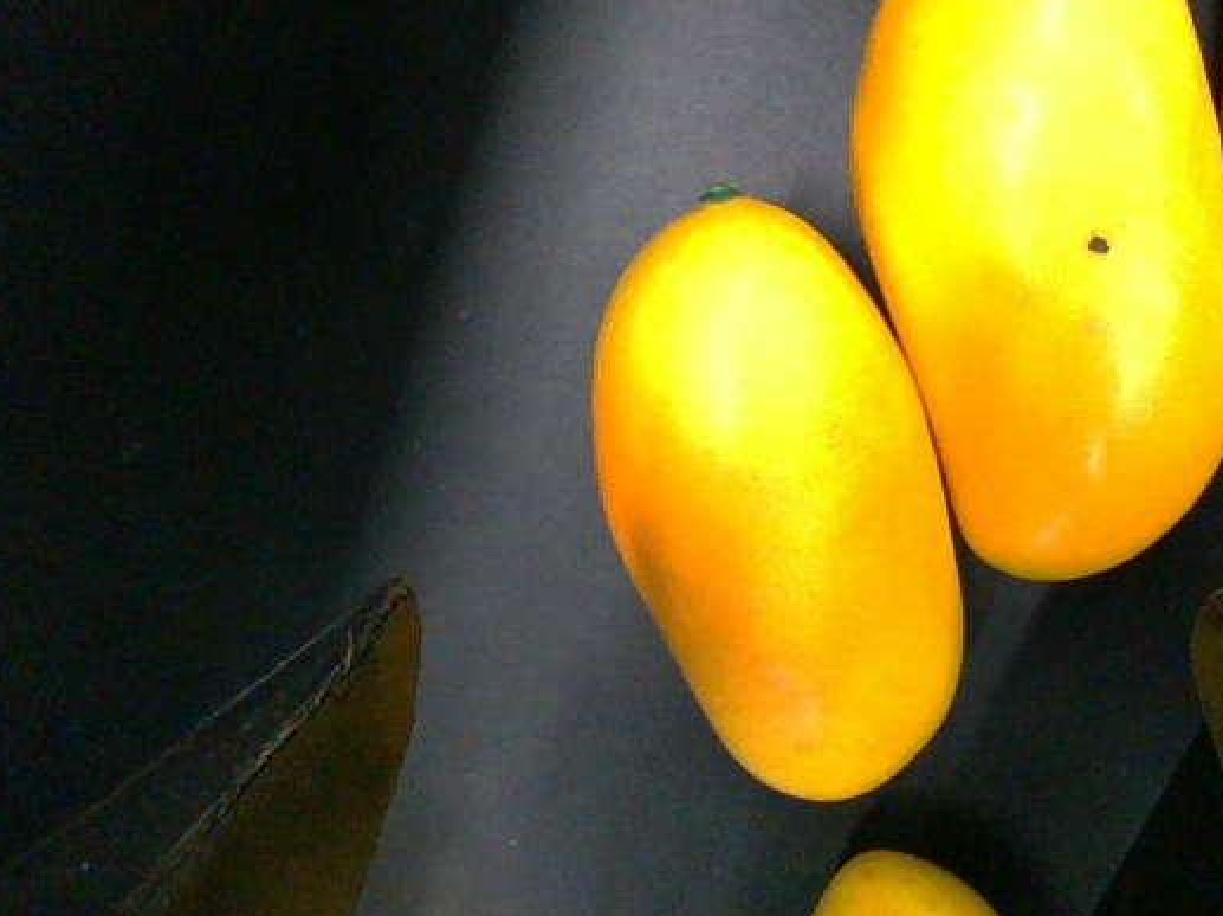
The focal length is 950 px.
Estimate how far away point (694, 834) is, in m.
0.23
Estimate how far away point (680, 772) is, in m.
0.22
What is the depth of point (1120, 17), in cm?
13.4
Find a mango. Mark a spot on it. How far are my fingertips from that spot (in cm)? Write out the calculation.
Where the fingertips would meet: pixel (803, 621), depth ≈ 10.0 cm
Mango: pixel (777, 491), depth ≈ 14.5 cm
Forward = object depth − fingertip depth = 14.5 − 10.0 = 4.5 cm
Right of the fingertips ≈ -0.1 cm
Down from the fingertips ≈ -1.0 cm
Straight-line distance = √(forward² + right² + down²) = √(4.5² + (-0.1)² + (-1.0)²) = 4.6 cm
